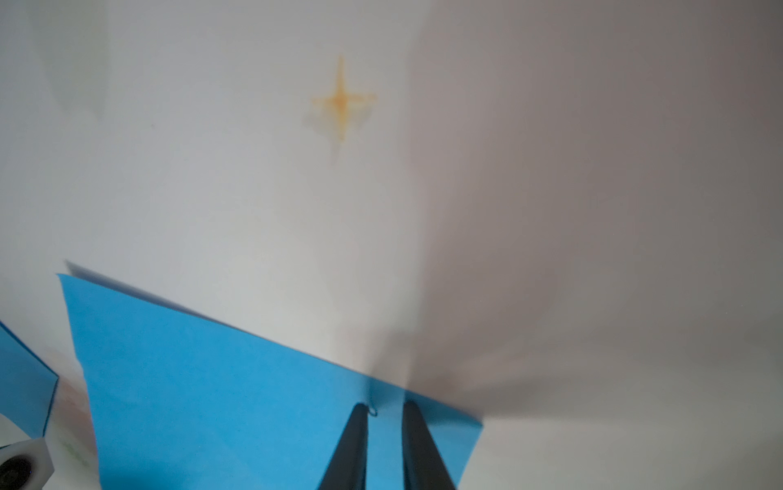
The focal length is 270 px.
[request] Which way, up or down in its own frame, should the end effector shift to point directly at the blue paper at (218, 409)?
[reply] down
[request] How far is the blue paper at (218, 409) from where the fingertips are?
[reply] 0.095 m
